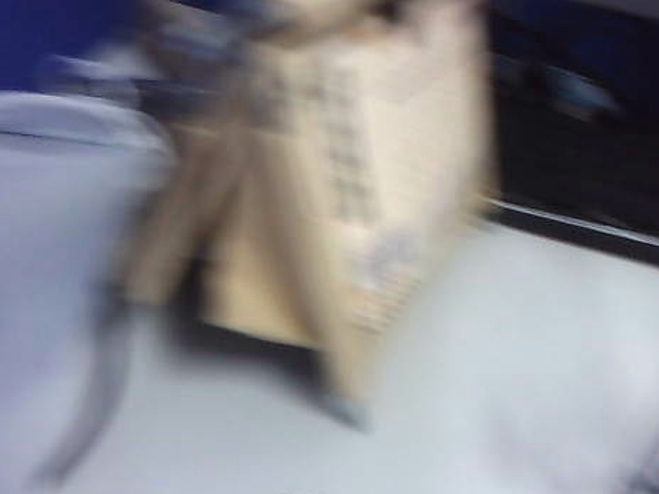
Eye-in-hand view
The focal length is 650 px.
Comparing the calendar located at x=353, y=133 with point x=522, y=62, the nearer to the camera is the calendar located at x=353, y=133.
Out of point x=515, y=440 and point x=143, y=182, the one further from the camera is point x=143, y=182.
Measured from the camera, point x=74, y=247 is 31.7cm away.
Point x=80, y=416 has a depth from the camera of 24.8cm.
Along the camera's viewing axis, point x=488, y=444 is 27.1cm out.
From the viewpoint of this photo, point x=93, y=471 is 23.2cm away.
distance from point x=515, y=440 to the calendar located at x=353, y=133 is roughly 14.8cm
